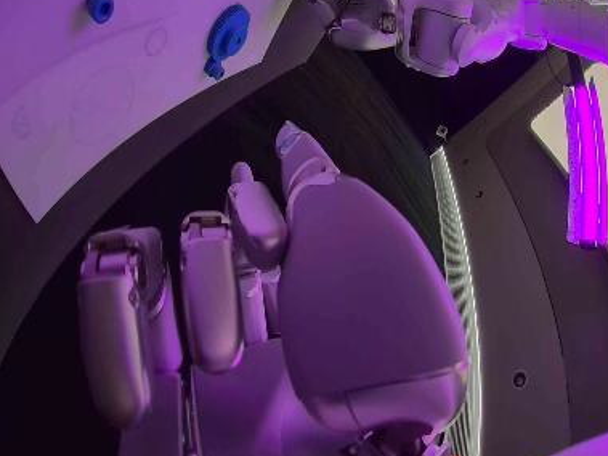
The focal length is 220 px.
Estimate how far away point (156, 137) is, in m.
0.259
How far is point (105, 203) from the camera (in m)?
0.217
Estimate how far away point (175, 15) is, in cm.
13.9
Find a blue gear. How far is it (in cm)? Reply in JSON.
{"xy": [226, 34], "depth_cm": 20.9}
